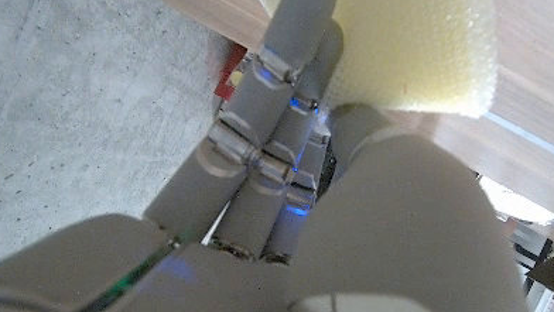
How far away from the viewer does the point at 13,24 sit?
Answer: 43.6 centimeters
What distance separates the point at 110,99 from the camera?
Answer: 62.8 centimeters
What's the depth of the point at 209,19 in this frame?
Answer: 54.2 centimeters
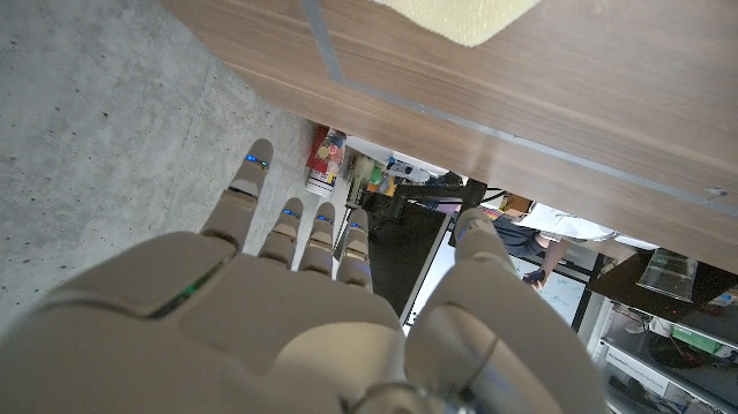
How far away from the viewer does the sponge @ 460,16 sit?
Answer: 15.3 centimeters
What distance separates the point at 633,339 from the camera?
Answer: 192.8 centimeters
What's the depth of the point at 118,77 in this frame?
Answer: 30.2 centimeters
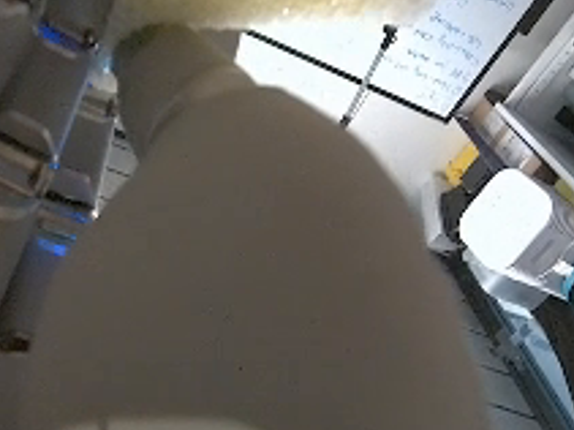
How far away from the viewer does the point at 572,341 sit?
Answer: 262.4 centimeters
What distance separates the point at 545,311 from the camera?
Answer: 276.9 centimeters
What's the depth of the point at 523,175 in this frame?
Answer: 233.9 centimeters
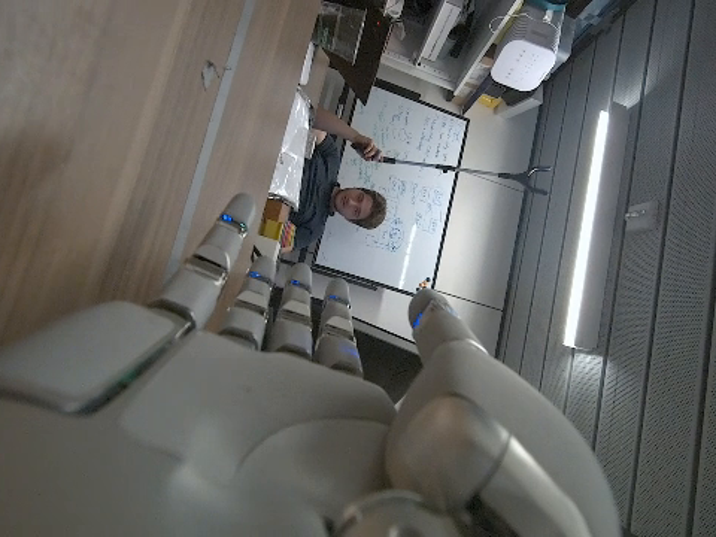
How far away from the viewer does the point at 682,361 sit?
Answer: 126.6 centimeters
What distance separates the person @ 361,202 from the camera?
Answer: 170.4 centimeters
What's the depth of the point at 607,27 in this frame?
Answer: 219.1 centimeters
